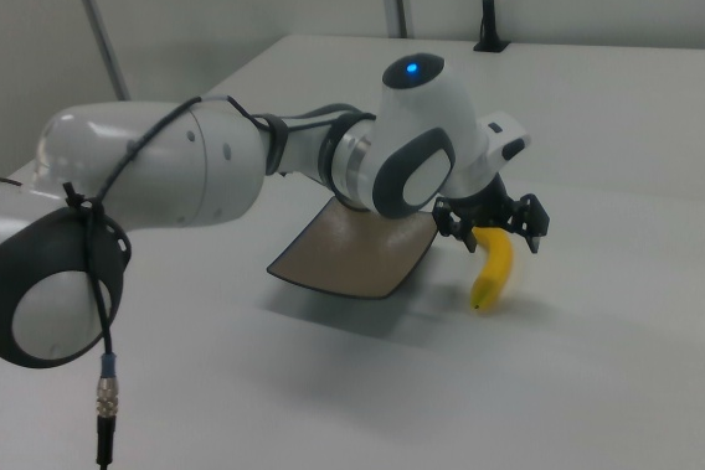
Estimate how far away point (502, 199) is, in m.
0.949
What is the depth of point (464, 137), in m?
0.848
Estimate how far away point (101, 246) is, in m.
0.550
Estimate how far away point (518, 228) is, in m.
0.984
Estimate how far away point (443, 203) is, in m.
1.011
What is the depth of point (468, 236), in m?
1.056
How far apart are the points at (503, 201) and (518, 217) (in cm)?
5.2
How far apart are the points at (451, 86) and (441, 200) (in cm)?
24.0
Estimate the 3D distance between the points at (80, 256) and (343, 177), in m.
0.349
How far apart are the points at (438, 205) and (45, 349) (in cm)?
58.5
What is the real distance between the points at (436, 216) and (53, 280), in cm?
58.2
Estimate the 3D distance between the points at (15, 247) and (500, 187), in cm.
58.2
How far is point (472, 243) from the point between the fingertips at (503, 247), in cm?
4.4
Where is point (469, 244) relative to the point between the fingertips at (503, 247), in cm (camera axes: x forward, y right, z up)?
0.5, -4.6, 0.3
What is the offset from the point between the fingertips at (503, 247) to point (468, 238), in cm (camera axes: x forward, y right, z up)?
0.1, -4.9, 1.2
